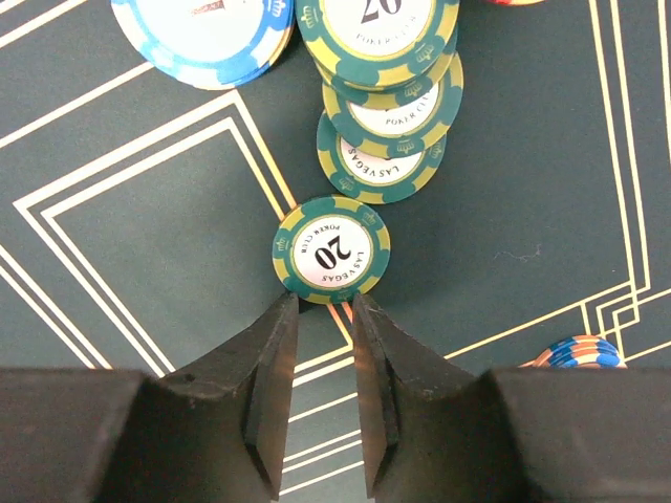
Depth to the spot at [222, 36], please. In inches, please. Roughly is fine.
Looks like 4 in.
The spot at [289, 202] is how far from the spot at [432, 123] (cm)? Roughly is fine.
Looks like 5 cm.
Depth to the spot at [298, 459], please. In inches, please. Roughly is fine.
The spot at [298, 459] sits about 7 in away.
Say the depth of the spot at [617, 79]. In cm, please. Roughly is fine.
I'd estimate 13 cm.
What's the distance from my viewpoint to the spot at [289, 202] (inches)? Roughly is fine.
Roughly 5 in.
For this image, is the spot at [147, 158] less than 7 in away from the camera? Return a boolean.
True
